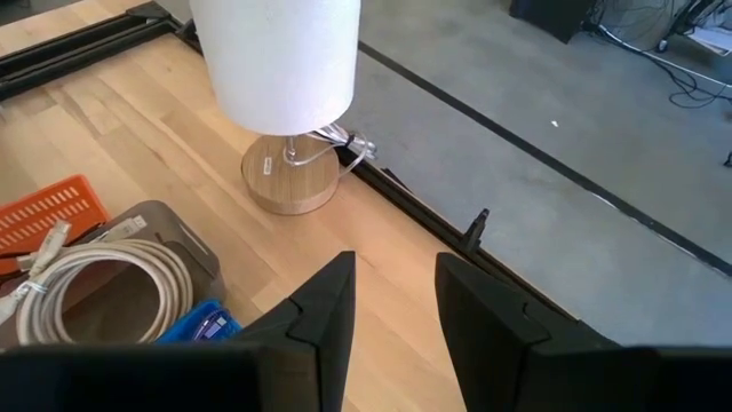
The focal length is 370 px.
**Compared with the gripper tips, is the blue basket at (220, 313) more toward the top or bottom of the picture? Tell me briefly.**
The blue basket at (220, 313) is closer to the bottom edge than the gripper tips.

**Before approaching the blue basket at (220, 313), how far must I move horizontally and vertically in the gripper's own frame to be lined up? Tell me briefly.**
Go 6.4 inches left and 7.4 inches down.

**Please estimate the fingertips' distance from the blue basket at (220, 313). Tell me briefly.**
My estimate: 13.3 inches.

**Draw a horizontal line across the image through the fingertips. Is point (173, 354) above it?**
No.

